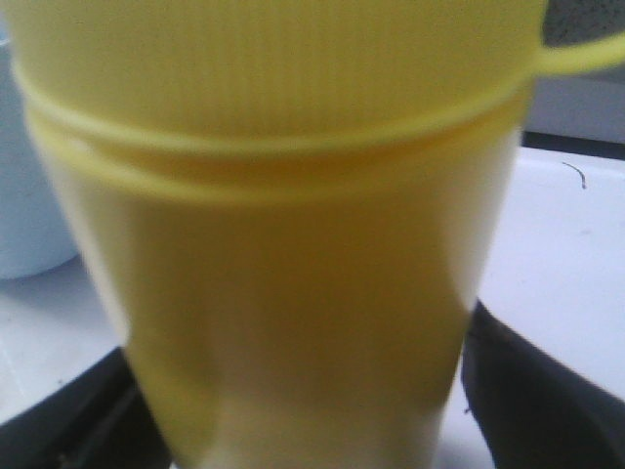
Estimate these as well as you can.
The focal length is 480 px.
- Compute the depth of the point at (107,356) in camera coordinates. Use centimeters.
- ~9.5 cm.
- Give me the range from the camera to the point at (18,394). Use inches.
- ~5.8 in.
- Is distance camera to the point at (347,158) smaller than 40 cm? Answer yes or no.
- Yes.
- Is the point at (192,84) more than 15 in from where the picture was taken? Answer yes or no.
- No.
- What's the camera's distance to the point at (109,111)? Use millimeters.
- ~158 mm.
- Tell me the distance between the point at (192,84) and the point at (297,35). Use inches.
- ~1.4 in.
